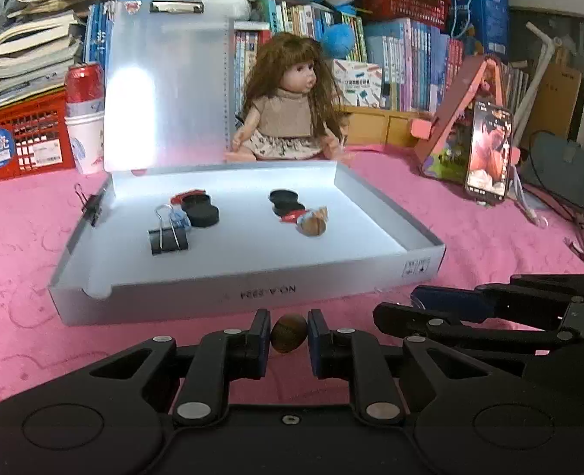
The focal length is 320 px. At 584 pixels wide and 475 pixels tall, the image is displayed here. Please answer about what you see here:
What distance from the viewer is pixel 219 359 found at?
81 millimetres

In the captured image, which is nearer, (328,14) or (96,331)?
(96,331)

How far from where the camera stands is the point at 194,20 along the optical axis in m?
0.461

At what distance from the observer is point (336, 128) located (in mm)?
554

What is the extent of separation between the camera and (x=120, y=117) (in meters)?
0.441

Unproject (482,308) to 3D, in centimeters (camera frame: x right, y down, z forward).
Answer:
(11.0, 4.1, 16.0)

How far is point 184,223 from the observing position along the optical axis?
0.955 ft

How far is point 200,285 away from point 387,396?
0.149 meters

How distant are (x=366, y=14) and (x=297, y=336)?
2.602 feet

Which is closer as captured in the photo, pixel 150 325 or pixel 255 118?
pixel 150 325

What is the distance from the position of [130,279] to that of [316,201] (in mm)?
233

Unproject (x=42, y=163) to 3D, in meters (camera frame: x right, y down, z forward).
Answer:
(-0.456, -0.137, 0.450)

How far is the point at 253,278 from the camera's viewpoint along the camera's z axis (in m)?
0.201

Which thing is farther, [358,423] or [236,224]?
[236,224]

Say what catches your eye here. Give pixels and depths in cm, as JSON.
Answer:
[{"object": "white tray", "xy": [249, 291], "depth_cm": 20.5}, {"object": "doll", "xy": [288, 114], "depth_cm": 52.1}, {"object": "black binder clip", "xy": [168, 239], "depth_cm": 26.6}, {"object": "small brown nut", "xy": [289, 332], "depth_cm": 13.5}, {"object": "upright clipboard", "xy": [167, 88], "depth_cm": 47.0}]

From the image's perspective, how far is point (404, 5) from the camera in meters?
0.574

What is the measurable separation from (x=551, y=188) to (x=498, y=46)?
41.8cm

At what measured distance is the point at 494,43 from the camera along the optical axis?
61.3cm
